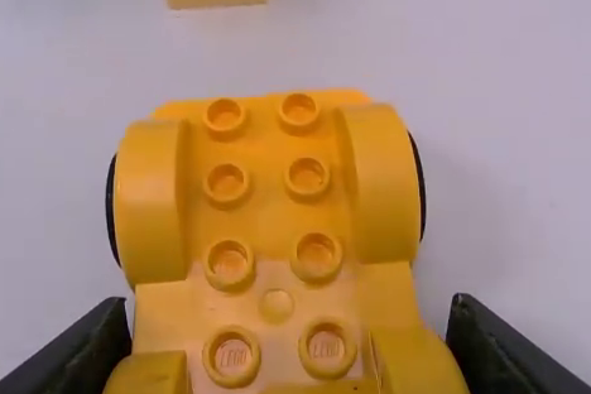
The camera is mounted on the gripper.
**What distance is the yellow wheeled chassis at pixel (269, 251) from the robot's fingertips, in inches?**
0.7 inches

